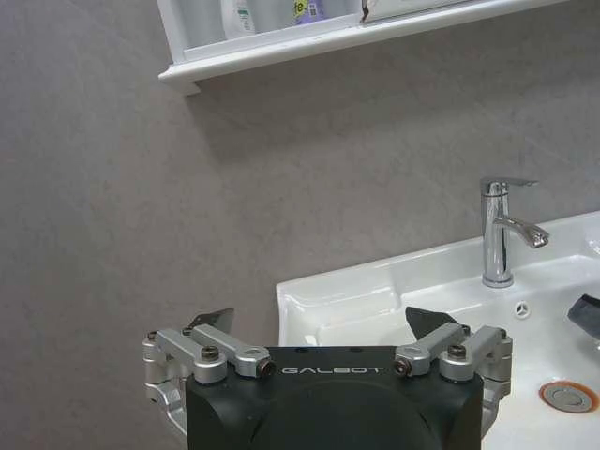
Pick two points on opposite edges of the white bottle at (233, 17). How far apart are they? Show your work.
Actual size ≈ 4.1 cm
Opposite edges: (223, 20), (250, 14)
Size in the image = √((250 - 223)² + (20 - 14)²) = 28 px
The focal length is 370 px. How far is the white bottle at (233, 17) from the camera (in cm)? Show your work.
Distance = focal length × actual size / size in the image = 370 × 4.1 / 28 = 54.2 cm
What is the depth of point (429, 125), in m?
0.660
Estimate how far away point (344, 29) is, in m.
0.515
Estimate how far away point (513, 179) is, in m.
0.593
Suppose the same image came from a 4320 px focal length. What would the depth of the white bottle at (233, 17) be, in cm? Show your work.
Distance = focal length × actual size / size in the image = 4320 × 4.1 / 28 = 632.6 cm
